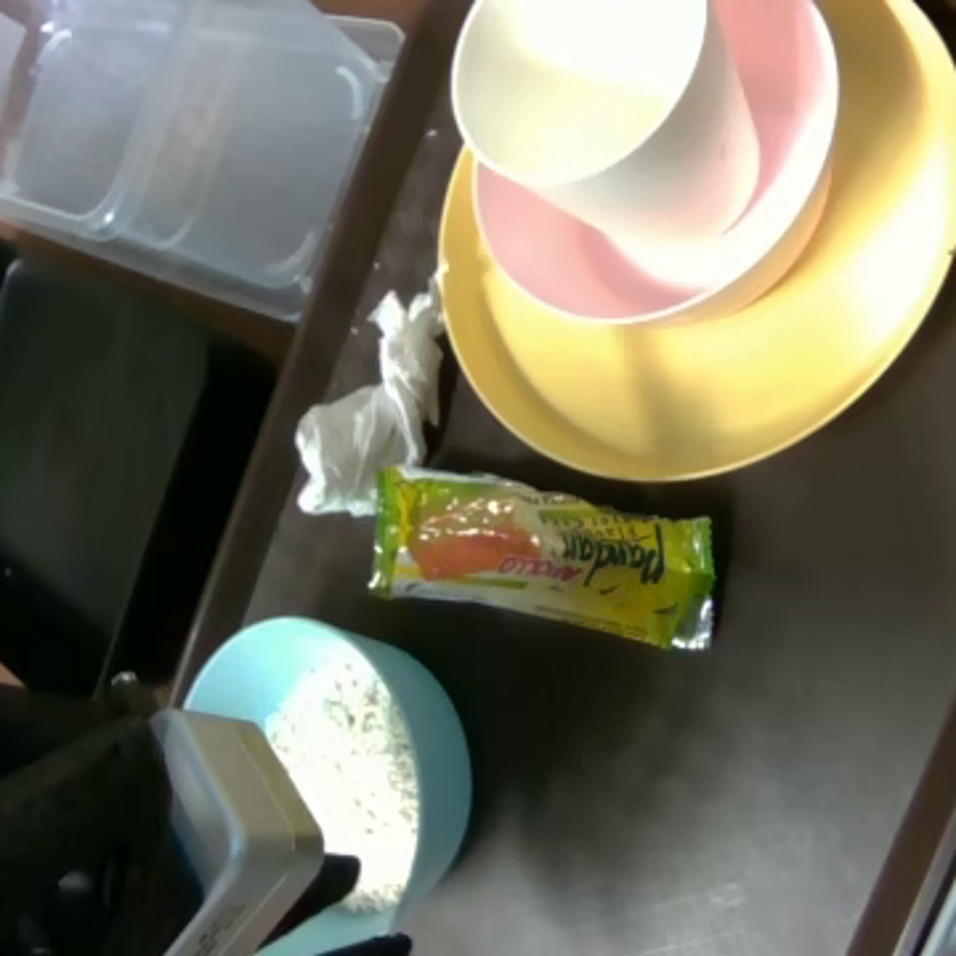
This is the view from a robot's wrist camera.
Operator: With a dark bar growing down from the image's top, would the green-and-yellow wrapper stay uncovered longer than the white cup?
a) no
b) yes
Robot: b
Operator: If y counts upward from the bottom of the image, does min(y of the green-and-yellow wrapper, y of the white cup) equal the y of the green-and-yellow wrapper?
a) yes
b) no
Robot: a
